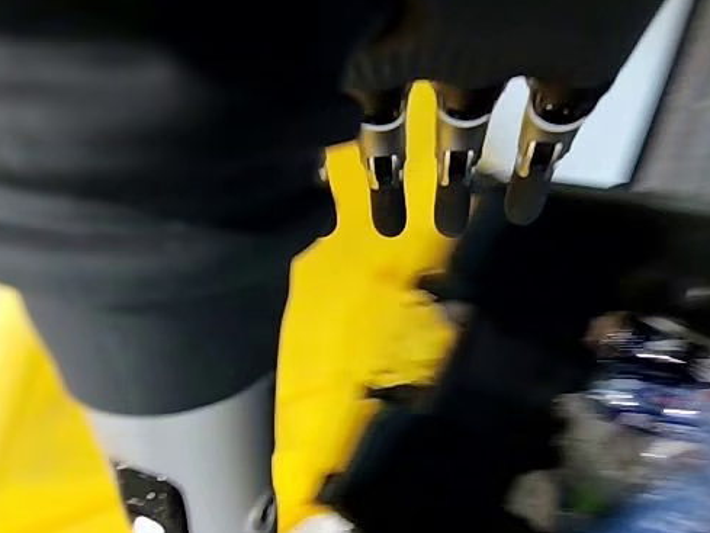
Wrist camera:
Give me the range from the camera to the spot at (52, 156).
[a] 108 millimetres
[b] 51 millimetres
[b]
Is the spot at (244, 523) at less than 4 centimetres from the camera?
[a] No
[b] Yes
[a]
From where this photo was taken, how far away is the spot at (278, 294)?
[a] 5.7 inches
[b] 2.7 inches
[b]
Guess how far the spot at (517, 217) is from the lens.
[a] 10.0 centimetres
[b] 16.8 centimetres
[b]
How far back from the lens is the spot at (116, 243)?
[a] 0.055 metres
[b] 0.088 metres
[a]
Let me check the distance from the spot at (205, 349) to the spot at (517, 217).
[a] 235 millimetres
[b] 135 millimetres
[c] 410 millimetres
[b]
